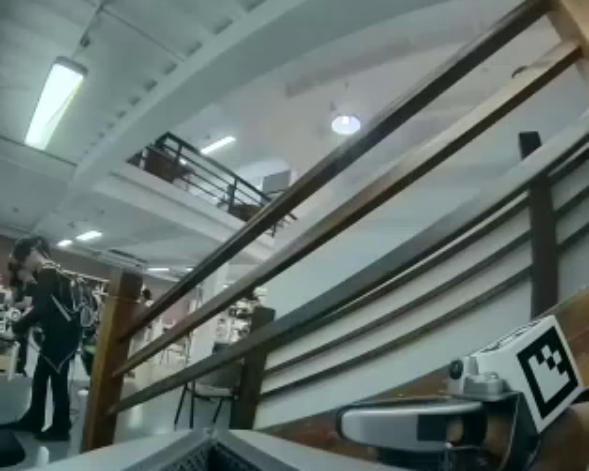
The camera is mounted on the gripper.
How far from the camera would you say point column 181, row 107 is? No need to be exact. 1.8 meters
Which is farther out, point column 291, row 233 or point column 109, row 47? point column 291, row 233
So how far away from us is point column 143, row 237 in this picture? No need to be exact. 5.1 meters
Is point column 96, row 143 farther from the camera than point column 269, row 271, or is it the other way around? point column 96, row 143
